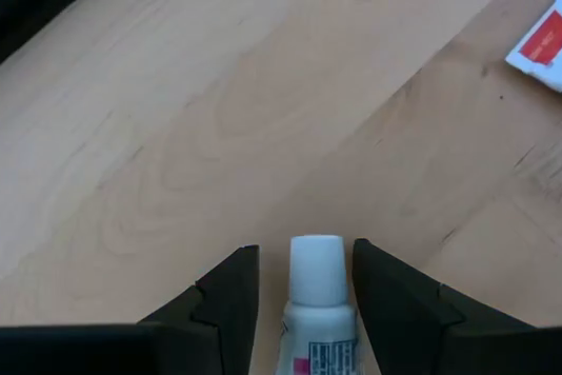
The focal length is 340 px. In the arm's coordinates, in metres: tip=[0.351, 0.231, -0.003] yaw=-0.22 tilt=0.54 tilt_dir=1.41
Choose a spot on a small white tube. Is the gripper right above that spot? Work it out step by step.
Small white tube: at (318, 341)
Going straight down, the gripper lands at: (304, 252)
Offset right in the picture ≈ 0.002 m
Offset up in the picture ≈ -0.023 m
Picture right, in the arm's axes = (cos(yaw), sin(yaw)) = (cos(-0.22), sin(-0.22)) = (0.976, -0.218)
Picture up, in the arm's axes = (-sin(yaw), cos(yaw)) = (0.218, 0.976)
Move = offset right × picture right + offset up × picture up = 0.002 × (0.976, -0.218) + (-0.023) × (0.218, 0.976) = (-0.003, -0.023) m
New position = tip + move = (0.351, 0.231) + (-0.003, -0.023) = (0.348, 0.208) m
Length of the move = √((-0.003)² + (-0.023)²) = 0.023 m
Lined up (within 0.02 m)? 0.023 ≥ 0.02, so no
